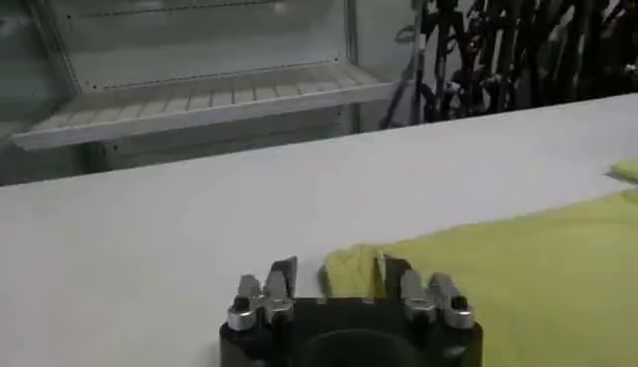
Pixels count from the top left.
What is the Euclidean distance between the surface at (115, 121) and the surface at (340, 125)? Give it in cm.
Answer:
74.9
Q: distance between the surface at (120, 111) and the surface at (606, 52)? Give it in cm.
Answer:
155.9
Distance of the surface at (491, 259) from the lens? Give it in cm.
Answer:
22.9
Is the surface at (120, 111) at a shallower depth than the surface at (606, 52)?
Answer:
yes
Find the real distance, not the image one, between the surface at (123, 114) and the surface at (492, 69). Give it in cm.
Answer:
115.3
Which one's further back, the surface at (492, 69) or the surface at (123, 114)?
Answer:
surface at (492, 69)
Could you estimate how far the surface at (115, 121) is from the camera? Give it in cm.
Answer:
77.8
